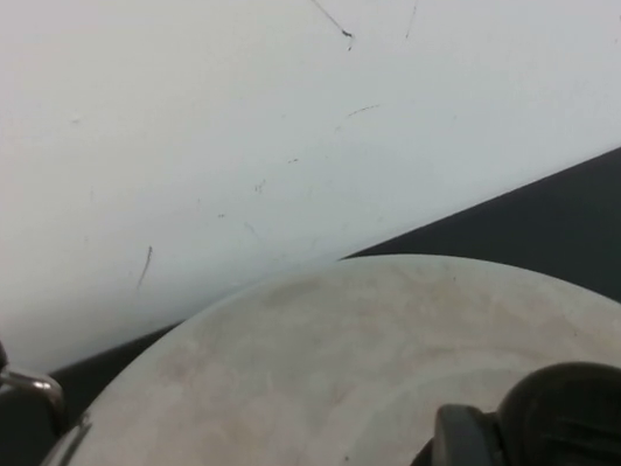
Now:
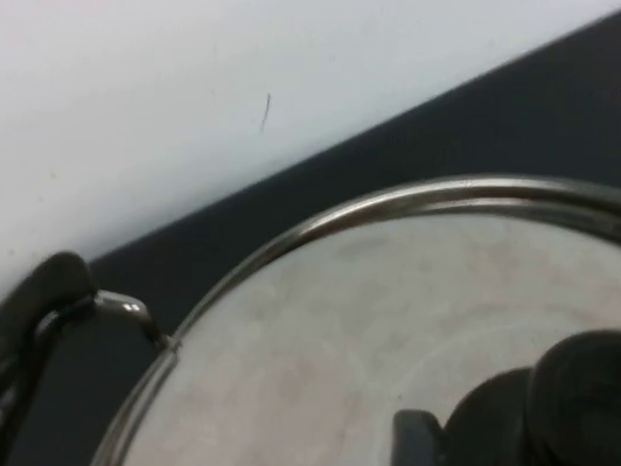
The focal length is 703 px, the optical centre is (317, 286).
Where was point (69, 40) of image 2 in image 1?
out of view
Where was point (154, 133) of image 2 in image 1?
[18, 264]
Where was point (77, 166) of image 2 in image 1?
out of view
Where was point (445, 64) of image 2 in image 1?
[340, 222]
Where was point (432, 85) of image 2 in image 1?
[327, 242]
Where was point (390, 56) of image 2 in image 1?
[286, 208]
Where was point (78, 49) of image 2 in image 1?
out of view
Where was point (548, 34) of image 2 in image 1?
[438, 204]
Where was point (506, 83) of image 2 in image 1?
[399, 247]
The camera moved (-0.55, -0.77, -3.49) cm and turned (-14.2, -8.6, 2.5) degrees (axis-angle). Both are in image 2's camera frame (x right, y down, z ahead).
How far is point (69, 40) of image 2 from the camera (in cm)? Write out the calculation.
In image 1: out of view, so can't triangulate
Depth by eye ≈ 30.3 cm
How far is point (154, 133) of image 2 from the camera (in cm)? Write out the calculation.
In image 1: (18, 264)
Lens distortion: small
Corrected for the turn = (18, 264) rotated by (14.2, 8.6, -2.5) degrees = (124, 101)
Parallax in y = 101 - 133 = -32 px
Pixels from centre = 101 - 286 = -185 px
Depth = (focal length * move down - pixels from centre * move ahead) / parallax = (703 * (-0.77) - (-185) * (-3.49)) / (-32) = (-541.31 - 645.65) / (-32) = -1186.96 / (-32) = 37.1 cm
